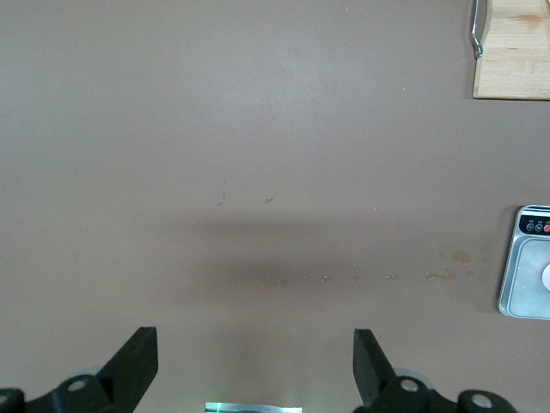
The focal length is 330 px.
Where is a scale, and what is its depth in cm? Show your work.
Location: (524, 298)
Edges: (524, 206), (524, 317)
Apparent size = 317 - 206 = 111 px
Real size ≈ 19.7 cm
Distance from the camera = focal length * real size / apparent size = 330 * 19.7 / 111 = 58.6 cm
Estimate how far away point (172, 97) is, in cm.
55.1
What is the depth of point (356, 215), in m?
0.585
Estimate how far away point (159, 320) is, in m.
0.636
